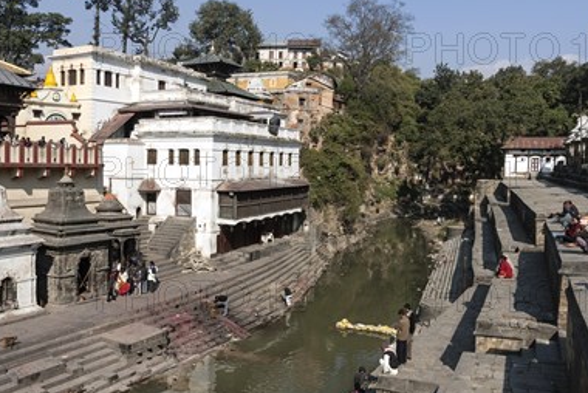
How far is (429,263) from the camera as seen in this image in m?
34.8

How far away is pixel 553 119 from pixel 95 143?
45.9 meters

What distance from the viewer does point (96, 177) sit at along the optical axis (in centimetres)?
2561

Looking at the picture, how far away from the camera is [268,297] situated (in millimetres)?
24117

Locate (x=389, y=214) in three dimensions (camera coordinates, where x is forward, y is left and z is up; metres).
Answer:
(54.58, -8.26, -1.57)

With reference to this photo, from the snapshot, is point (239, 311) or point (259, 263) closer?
point (239, 311)

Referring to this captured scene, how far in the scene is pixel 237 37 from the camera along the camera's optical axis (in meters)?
71.2

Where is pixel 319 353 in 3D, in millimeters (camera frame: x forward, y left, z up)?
(19179, -786, -4905)

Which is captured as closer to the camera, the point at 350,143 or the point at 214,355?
the point at 214,355

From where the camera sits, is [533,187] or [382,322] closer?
[382,322]

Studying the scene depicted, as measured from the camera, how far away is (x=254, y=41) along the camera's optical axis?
240ft

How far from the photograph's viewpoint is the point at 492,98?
57863 mm

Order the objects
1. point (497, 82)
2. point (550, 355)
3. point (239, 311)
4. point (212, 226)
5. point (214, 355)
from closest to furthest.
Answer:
1. point (550, 355)
2. point (214, 355)
3. point (239, 311)
4. point (212, 226)
5. point (497, 82)

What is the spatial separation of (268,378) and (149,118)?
1935cm

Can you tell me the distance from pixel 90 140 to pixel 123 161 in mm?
2443

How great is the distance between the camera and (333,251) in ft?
122

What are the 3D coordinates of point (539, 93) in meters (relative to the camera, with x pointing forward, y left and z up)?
(60.96, -23.28, 9.78)

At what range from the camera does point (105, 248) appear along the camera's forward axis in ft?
65.0

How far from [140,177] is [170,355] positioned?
544 inches

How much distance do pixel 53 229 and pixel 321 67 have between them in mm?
48368

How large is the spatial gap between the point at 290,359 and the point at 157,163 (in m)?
13.9

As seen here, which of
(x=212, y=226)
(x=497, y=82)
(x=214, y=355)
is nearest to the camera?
(x=214, y=355)

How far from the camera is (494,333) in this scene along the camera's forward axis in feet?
38.7
